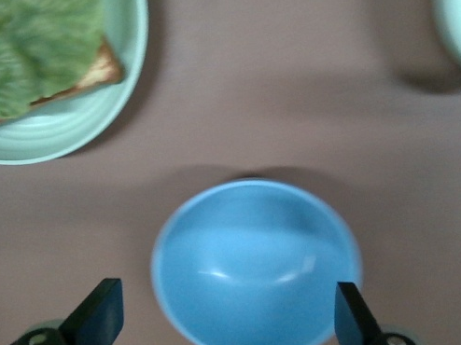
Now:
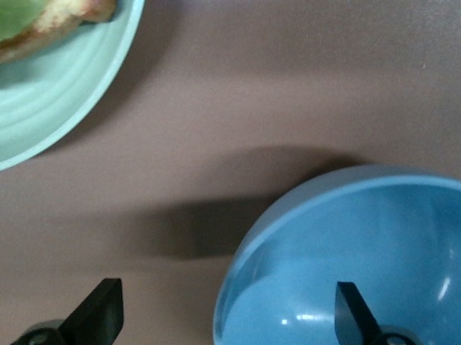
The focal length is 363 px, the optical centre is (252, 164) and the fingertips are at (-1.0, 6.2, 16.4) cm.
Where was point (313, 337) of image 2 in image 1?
[219, 288]
